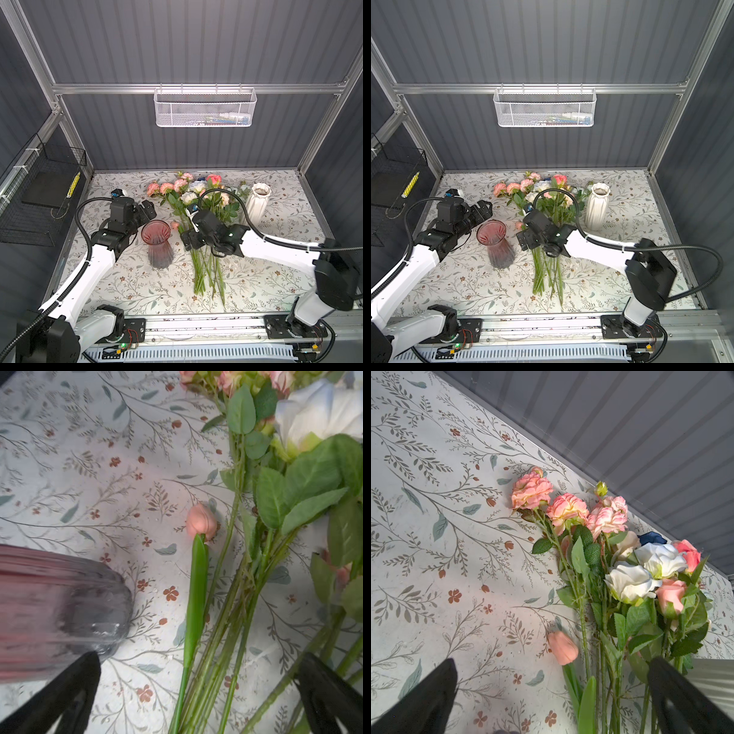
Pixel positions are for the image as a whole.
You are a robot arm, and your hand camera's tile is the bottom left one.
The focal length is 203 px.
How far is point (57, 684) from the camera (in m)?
0.069
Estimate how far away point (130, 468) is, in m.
0.289
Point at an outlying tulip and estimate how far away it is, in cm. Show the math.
Position in the image: (200, 522)
Edges: (187, 514), (216, 531)
Size in pixels = √((216 − 187)² + (531 − 514)²) = 34 px
Real size ≈ 3.7 cm
Depth = focal length × real size ÷ size in pixels = 203 × 3.7 ÷ 34 = 22.1 cm
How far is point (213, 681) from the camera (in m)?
0.183
